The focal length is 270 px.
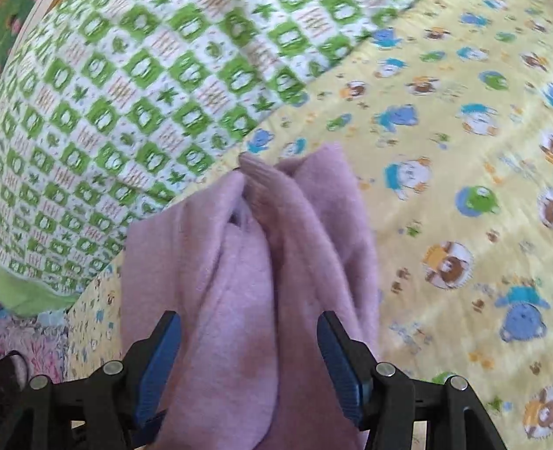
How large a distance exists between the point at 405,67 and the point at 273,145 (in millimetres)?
173

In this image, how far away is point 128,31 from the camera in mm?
226

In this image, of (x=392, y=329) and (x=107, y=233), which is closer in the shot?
(x=392, y=329)

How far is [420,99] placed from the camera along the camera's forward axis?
191 mm

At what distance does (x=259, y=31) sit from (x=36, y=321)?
87.6 cm

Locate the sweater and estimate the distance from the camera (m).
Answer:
(251, 307), 0.154 m

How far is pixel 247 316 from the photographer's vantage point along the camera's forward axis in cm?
15.0

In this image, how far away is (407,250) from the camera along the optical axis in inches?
6.44

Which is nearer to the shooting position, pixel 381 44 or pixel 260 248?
pixel 260 248

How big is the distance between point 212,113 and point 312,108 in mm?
127

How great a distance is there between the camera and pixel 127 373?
6.6 centimetres

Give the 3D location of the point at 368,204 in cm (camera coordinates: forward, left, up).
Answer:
(19.1, -6.8, 1.6)

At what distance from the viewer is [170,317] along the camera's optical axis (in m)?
0.100

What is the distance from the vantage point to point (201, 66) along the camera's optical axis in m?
0.276

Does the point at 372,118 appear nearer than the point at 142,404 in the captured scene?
No

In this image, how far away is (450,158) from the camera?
0.159 m

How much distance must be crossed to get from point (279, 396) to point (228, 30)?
354 mm

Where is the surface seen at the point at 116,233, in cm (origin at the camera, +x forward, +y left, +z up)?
(41.3, 27.9, -1.1)
